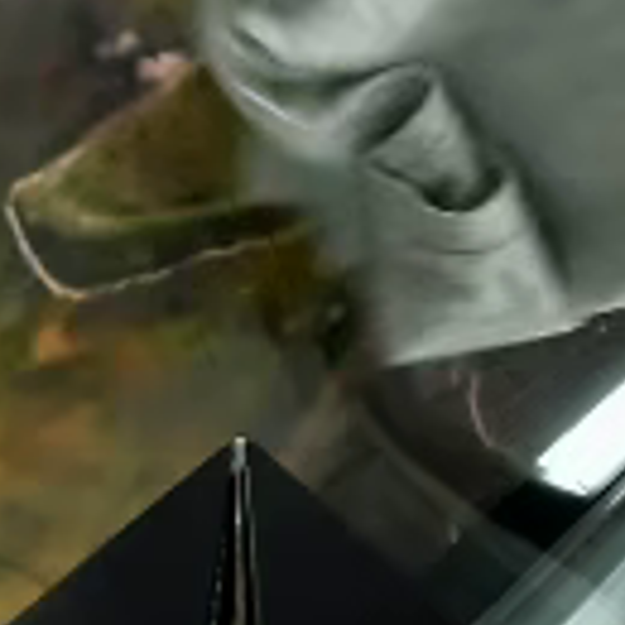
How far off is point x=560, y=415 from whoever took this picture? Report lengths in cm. 60.3 cm.
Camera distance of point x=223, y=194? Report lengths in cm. 44.4 cm.
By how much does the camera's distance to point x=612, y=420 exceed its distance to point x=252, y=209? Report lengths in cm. 18.2 cm.
